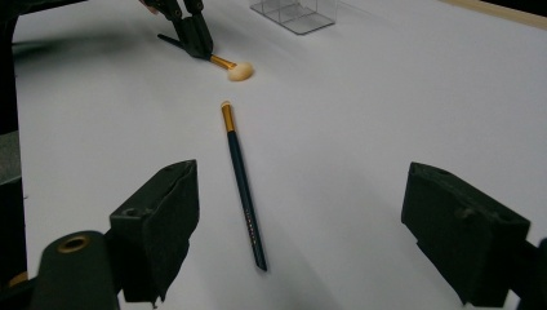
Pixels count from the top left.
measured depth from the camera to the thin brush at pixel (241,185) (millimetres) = 183
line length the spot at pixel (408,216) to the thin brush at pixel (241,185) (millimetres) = 110
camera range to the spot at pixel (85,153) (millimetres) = 223
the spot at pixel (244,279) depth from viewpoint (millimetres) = 148
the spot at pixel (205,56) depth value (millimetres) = 301
